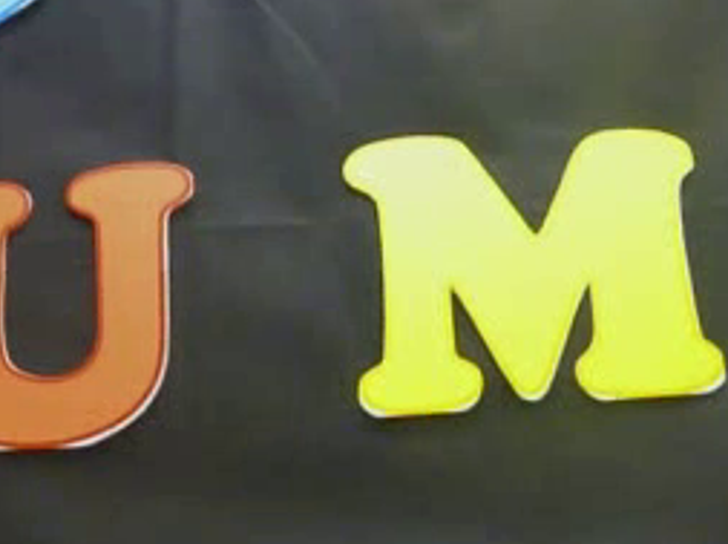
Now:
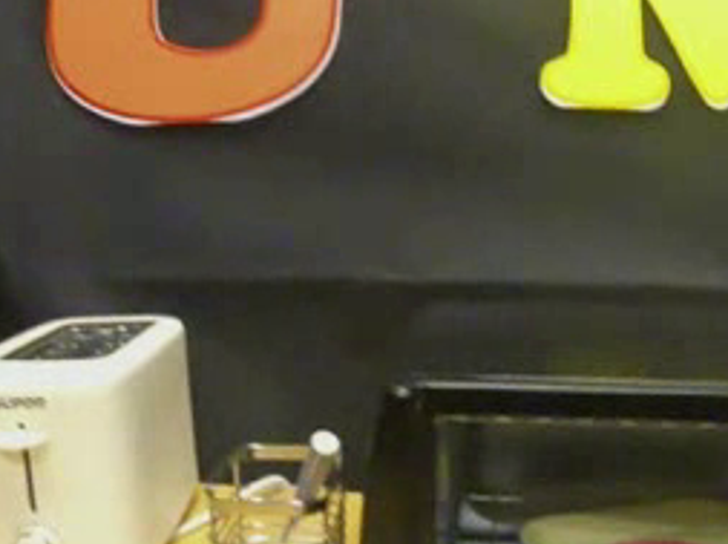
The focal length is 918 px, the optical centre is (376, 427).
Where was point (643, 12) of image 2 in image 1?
[454, 311]
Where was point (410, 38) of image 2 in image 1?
[235, 355]
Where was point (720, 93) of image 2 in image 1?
[533, 384]
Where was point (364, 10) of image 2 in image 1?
[190, 330]
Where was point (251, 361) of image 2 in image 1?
out of view
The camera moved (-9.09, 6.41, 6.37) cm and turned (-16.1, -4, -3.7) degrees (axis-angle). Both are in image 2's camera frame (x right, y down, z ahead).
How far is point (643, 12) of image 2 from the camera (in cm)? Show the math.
Match in image 1: (454, 311)
Lens distortion: too large to triangulate
Depth ~ 71.4 cm
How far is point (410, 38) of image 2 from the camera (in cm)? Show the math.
Match in image 1: (235, 355)
Lens distortion: too large to triangulate
Depth ~ 73.2 cm
